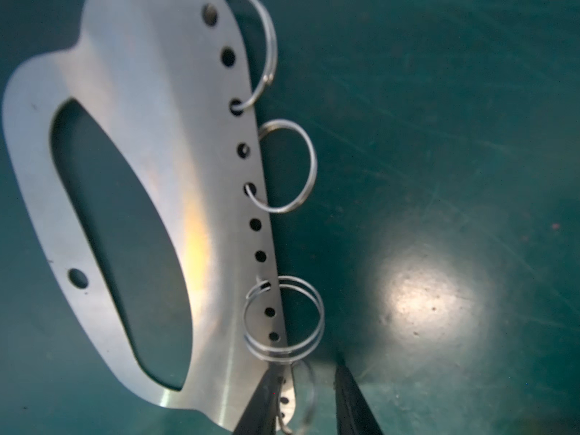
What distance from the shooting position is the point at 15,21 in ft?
0.251

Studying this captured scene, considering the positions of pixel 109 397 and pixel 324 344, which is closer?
pixel 324 344

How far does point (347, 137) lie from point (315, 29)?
2.6 centimetres

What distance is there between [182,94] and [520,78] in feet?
0.294

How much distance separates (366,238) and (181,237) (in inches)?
2.44

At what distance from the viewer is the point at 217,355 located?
9.7 cm

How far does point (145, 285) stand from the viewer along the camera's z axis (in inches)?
3.72

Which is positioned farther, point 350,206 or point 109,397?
point 109,397

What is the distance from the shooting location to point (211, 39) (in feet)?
0.227

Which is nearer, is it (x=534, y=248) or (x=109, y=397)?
(x=534, y=248)

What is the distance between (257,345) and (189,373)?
0.035 meters

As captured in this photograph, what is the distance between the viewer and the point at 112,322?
0.328 feet

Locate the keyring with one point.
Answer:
[271, 62]

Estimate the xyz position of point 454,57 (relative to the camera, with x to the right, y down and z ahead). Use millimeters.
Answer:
(42, -37, 61)

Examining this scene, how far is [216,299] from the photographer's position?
90 mm

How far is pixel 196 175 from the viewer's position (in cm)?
7.9

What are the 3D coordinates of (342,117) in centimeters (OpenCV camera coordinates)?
(1.5, -2.6, 6.9)

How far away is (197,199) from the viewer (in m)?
0.081
